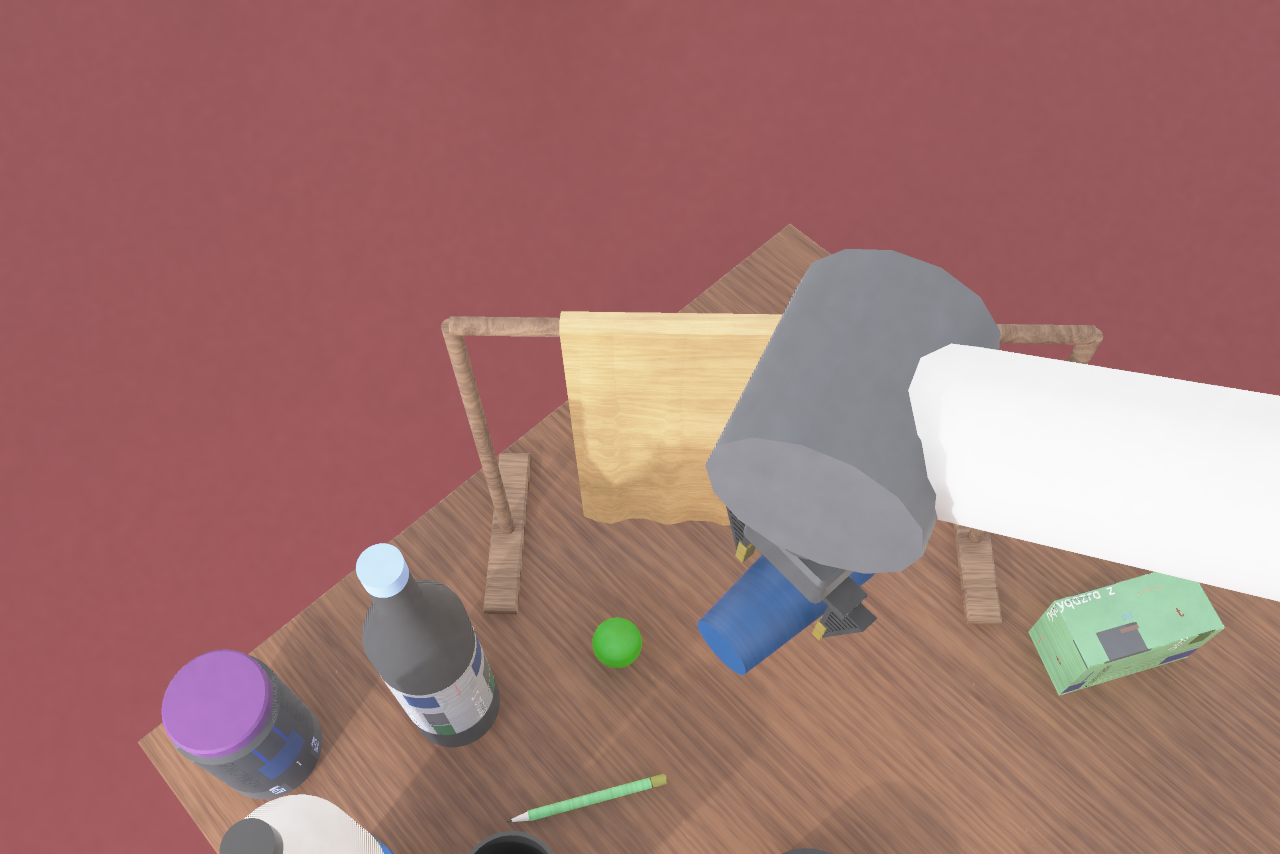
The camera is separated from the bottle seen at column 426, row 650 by 76.6 centimeters.
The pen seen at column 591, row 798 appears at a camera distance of 90.8 centimeters.
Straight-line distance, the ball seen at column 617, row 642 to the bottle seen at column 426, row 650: 21.8 centimeters.
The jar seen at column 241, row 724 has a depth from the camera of 80.6 centimeters.
